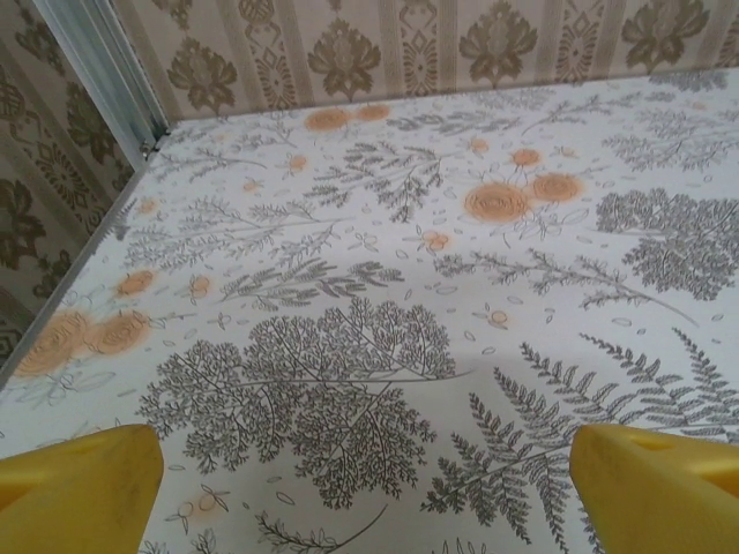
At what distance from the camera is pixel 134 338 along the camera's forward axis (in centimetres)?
25.3

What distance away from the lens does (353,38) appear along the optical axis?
405 millimetres

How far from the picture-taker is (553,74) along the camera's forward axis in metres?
0.421

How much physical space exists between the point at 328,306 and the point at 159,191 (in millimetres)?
195

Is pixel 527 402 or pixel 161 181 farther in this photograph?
pixel 161 181

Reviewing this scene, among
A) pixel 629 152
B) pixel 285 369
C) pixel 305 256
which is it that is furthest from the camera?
pixel 629 152

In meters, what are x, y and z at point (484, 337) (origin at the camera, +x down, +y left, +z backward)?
(0.030, -0.055, -0.224)

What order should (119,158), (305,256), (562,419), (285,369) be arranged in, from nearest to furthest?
1. (562,419)
2. (285,369)
3. (305,256)
4. (119,158)

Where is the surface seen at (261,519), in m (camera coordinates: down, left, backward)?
(0.097, 0.045, -0.179)

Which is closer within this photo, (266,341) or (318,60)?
(266,341)

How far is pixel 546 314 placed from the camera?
229 mm

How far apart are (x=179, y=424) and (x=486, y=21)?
0.392 meters

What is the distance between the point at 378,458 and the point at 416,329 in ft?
0.226

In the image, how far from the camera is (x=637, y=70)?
41.4 centimetres

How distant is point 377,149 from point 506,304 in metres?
0.177

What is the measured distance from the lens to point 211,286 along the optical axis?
0.273m

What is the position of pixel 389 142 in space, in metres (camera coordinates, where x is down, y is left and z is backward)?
(-0.108, -0.013, -0.358)

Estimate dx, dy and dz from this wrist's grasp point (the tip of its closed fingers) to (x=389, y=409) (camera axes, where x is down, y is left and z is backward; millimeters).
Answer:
(26, -6, -111)

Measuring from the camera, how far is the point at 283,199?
1.065ft

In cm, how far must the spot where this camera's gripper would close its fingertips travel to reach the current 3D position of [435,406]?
11.5

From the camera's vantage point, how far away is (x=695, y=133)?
31.7 centimetres

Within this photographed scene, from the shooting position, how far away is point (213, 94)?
0.448 m

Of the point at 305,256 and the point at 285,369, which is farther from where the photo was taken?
the point at 305,256

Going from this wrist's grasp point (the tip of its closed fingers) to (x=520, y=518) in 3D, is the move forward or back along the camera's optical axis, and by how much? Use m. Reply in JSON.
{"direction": "forward", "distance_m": 0.074}

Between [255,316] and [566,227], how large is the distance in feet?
0.623

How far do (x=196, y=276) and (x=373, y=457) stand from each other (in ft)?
0.533

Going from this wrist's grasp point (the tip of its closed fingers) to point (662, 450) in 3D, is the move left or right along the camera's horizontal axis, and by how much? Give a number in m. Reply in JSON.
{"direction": "right", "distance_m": 0.047}
